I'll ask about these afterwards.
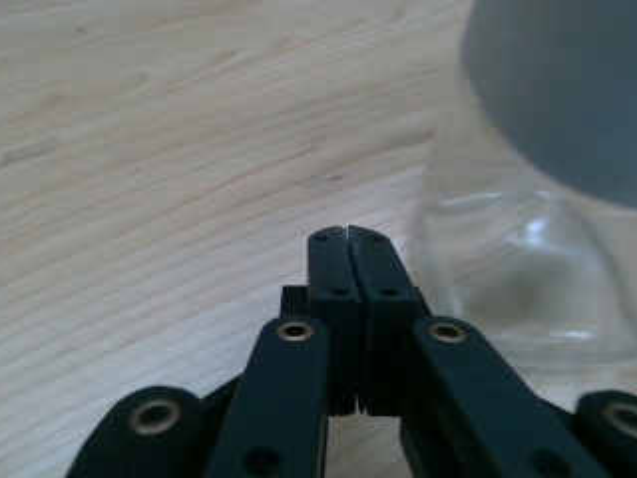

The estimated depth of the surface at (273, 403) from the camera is 5.6 centimetres.
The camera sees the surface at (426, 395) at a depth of 6.8 centimetres.
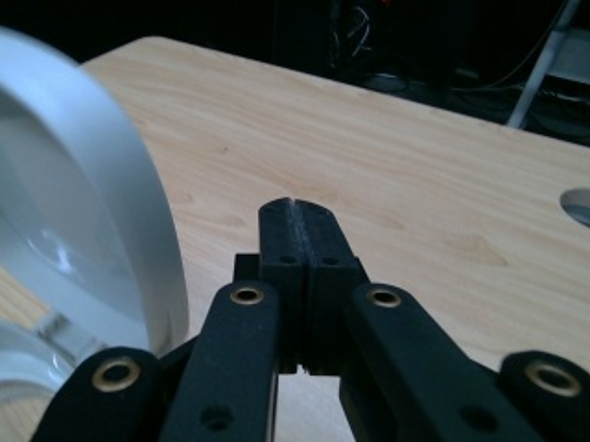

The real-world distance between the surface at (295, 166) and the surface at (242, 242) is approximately 9.5 centimetres.
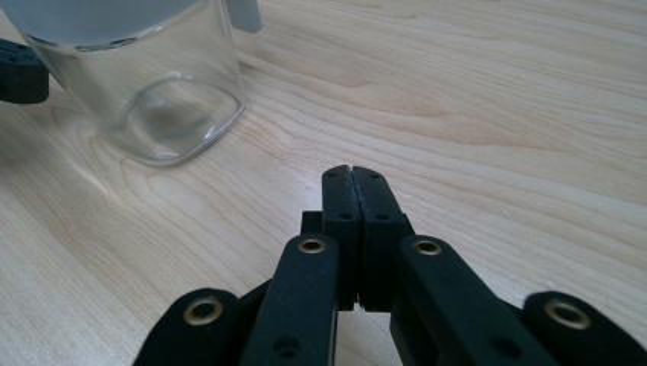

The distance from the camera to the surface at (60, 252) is 14.8 centimetres.
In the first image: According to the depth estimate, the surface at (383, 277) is 8.9 centimetres from the camera.
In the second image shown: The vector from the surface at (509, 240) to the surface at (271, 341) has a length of 27.2 centimetres.
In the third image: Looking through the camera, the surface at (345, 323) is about 12.7 centimetres away.
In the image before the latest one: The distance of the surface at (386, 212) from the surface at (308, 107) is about 16.3 centimetres.
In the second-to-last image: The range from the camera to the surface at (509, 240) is 28.8 centimetres.
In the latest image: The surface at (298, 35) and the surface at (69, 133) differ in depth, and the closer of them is the surface at (69, 133).
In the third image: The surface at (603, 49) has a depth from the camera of 23.4 centimetres.
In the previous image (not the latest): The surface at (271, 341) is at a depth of 6.2 centimetres.
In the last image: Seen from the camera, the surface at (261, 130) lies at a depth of 19.2 centimetres.
